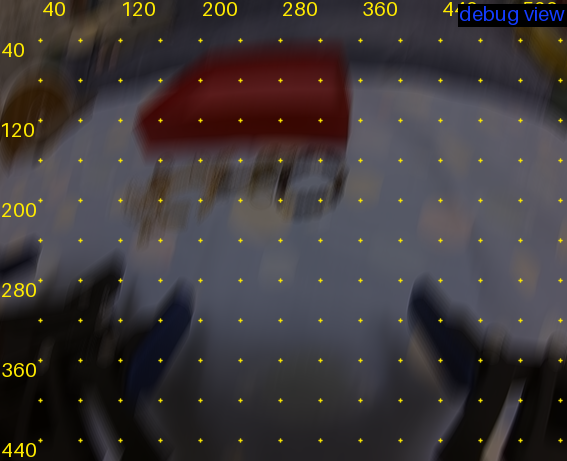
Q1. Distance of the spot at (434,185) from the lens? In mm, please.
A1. 214 mm

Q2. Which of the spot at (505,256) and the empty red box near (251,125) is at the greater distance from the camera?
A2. the empty red box near (251,125)

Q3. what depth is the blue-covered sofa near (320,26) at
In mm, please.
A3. 765 mm

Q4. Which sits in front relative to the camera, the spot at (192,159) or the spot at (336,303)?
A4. the spot at (336,303)

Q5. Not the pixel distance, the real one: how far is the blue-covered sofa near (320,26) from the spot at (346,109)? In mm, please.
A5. 845 mm

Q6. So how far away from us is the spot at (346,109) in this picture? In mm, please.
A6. 219 mm

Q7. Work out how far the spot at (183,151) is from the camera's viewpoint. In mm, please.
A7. 280 mm

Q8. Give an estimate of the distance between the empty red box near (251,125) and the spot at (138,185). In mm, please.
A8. 134 mm

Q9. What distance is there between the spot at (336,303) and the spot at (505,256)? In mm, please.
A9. 147 mm

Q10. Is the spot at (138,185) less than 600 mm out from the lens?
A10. yes

